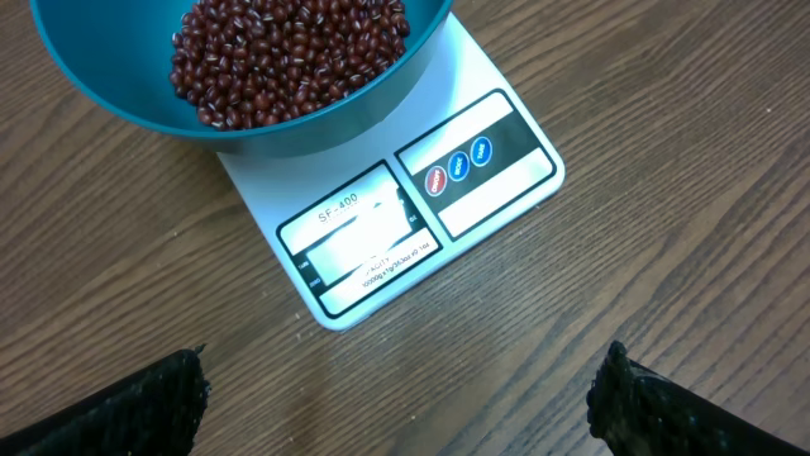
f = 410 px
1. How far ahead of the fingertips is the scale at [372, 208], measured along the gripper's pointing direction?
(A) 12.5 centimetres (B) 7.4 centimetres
A
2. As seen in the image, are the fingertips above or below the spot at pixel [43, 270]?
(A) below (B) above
A
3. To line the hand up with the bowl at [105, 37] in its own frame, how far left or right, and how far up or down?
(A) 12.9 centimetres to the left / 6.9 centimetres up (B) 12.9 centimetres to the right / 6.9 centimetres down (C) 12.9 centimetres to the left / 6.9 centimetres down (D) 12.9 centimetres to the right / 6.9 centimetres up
A
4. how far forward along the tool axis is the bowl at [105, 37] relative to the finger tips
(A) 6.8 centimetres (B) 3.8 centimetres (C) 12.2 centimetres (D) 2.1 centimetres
C
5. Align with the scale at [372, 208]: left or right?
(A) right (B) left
B
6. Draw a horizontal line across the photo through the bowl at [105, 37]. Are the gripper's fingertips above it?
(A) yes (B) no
B
